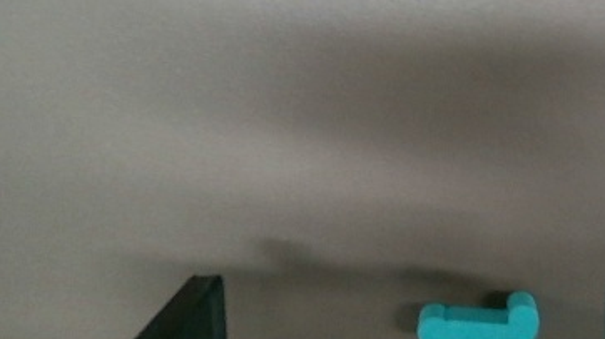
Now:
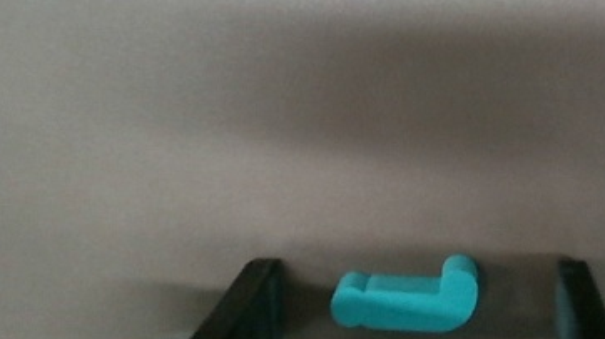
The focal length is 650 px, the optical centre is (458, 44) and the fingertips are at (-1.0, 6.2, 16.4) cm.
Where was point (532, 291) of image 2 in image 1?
[577, 302]
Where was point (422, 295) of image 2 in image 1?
[494, 325]
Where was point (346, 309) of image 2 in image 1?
[429, 335]
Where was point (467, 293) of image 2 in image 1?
[530, 322]
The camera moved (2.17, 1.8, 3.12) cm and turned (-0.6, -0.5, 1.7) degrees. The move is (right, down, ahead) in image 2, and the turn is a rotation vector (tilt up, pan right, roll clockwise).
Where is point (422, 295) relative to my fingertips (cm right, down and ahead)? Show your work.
In image 1: (494, 325)
Lens distortion: small
Without the rotation = (494, 325) rotated by (0.6, 0.5, -1.7) degrees = (508, 316)
Shift in x = 508 − 422 = 86 px
Pixels from centre = 508 − 458 = 50 px
Depth = (focal length × move right − pixels from centre × move ahead) ÷ shift = (650 × 2.17 − 50 × 3.12) ÷ 86 = (1410.5 − 156) ÷ 86 = 1254.5 ÷ 86 = 14.6 cm
Right of the camera = (x − centre x) × depth ÷ focal length = (422 − 458) × 14.6 ÷ 650 = -0.8 cm
Down from the camera = (y − centre y) × depth ÷ focal length = (295 − 44) × 14.6 ÷ 650 = 5.6 cm
From the fingertips = (right, down, depth) − fingertips = (-0.8, 5.6, 14.6) − (-1.0, 6.2, 16.4) = (0.2, -0.6, -1.8) cm
Is that point where the fingertips would close? yes
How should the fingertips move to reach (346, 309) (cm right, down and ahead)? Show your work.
In image 1: (429, 335)
Lens distortion: small
Without the rotation = (429, 335) rotated by (0.6, 0.5, -1.7) degrees = (443, 327)
Shift in x = 443 − 346 = 97 px
Pixels from centre = 443 − 458 = -15 px
Depth = (focal length × move right − pixels from centre × move ahead) ÷ shift = (650 × 2.17 − (-15) × 3.12) ÷ 97 = (1410.5 − (-46.8)) ÷ 97 = 1457.3 ÷ 97 = 15.0 cm
Right of the camera = (x − centre x) × depth ÷ focal length = (346 − 458) × 15.0 ÷ 650 = -2.6 cm
Down from the camera = (y − centre y) × depth ÷ focal length = (309 − 44) × 15.0 ÷ 650 = 6.1 cm
From the fingertips = (right, down, depth) − fingertips = (-2.6, 6.1, 15.0) − (-1.0, 6.2, 16.4) = (-1.6, -0.1, -1.4) cm
Is that point where the fingertips would close? yes
